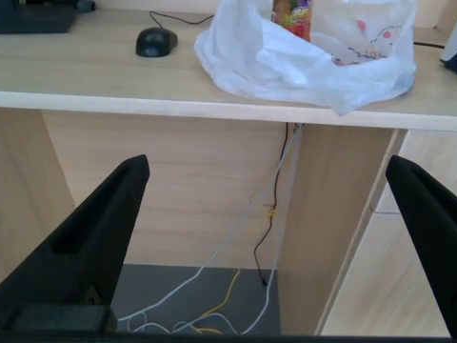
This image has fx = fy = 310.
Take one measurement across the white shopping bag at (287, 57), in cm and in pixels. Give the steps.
True size ≈ 28.3 cm
Edges: (198, 57), (413, 57)
Size in the image = 413 − 198 = 215 px
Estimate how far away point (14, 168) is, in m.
0.80
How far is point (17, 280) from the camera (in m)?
0.07
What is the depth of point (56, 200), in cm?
97.5
